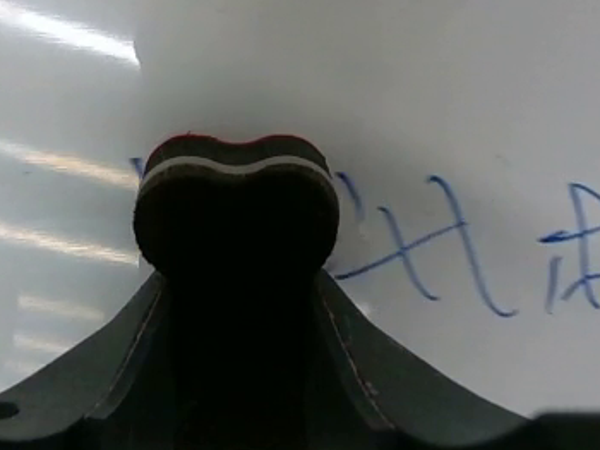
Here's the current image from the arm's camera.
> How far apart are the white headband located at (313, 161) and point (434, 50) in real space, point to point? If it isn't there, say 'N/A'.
N/A
> Locate the black eraser and estimate the distance from the camera (centimeters). If it isn't there, say 'N/A'.
(232, 217), 12.9 centimeters
